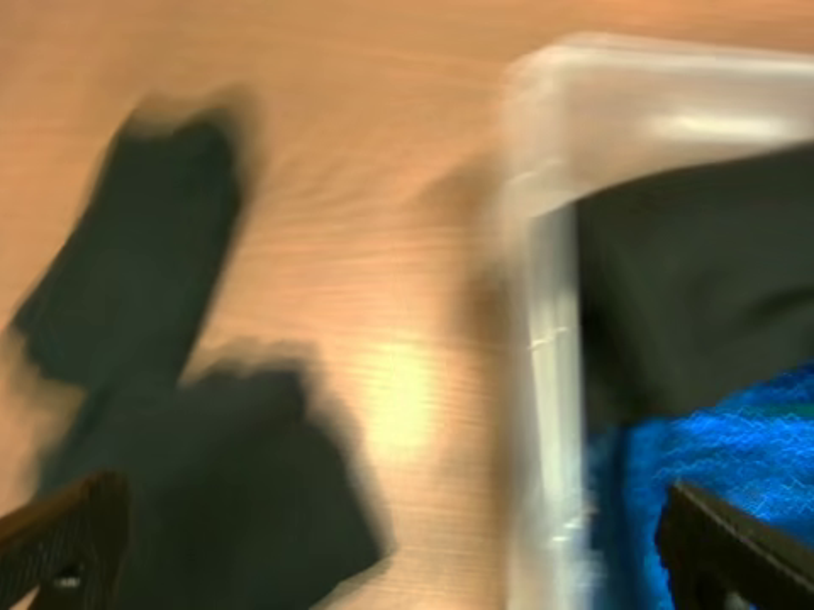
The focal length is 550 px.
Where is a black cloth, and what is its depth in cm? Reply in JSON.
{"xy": [757, 255], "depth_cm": 26.4}
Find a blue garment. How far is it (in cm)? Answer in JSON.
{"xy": [809, 448], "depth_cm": 27.9}
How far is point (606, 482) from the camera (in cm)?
29.1
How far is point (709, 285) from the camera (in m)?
0.261
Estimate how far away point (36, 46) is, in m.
0.402
